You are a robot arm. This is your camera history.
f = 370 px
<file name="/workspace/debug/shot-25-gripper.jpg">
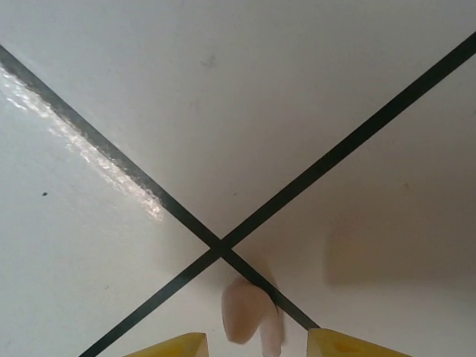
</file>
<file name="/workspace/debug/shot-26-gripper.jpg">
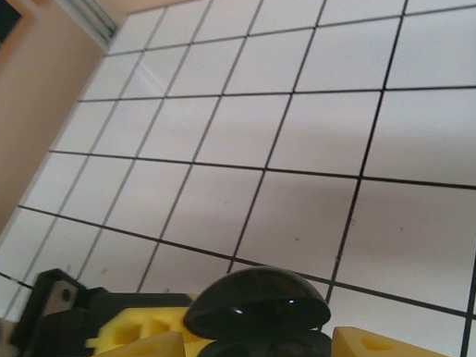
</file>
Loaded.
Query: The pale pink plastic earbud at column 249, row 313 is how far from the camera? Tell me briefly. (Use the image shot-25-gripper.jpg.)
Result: 0.102 meters.
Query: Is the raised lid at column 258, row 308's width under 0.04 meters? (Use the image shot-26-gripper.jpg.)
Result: Yep
